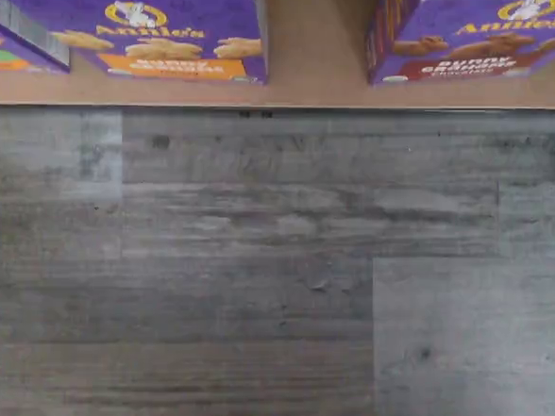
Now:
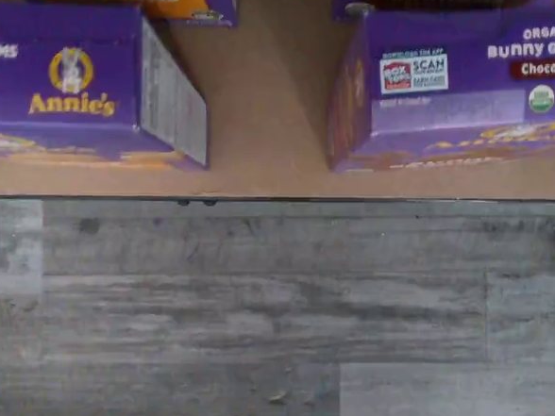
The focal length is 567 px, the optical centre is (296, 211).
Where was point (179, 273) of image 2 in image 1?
[237, 181]
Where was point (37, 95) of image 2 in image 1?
out of view
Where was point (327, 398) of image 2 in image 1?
[362, 287]
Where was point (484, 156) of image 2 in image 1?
[499, 54]
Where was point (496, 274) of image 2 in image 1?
[506, 183]
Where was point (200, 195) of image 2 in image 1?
[261, 106]
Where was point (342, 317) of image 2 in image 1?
[374, 219]
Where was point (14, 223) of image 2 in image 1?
[98, 138]
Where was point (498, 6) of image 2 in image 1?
out of view
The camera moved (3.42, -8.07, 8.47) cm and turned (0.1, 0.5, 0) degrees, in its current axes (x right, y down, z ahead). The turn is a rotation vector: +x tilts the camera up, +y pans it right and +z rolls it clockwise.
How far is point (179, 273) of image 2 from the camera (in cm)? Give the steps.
Match in image 1: (237, 181)
Lens distortion: small
Corrected for the turn = (237, 181) rotated by (-0.1, -0.5, 0) degrees = (232, 182)
Shift in y = 182 - 273 = -91 px
Pixels from centre = 182 - 211 = -29 px
Depth = (focal length · move down - pixels from centre · move ahead) / shift = (567 · (-8.07) - (-29) · 8.47) / (-91) = (-4575.69 - (-245.63)) / (-91) = -4330.06 / (-91) = 47.6 cm
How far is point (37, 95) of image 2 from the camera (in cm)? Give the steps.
Match in image 1: out of view, so can't triangulate
Depth ≈ 21.0 cm
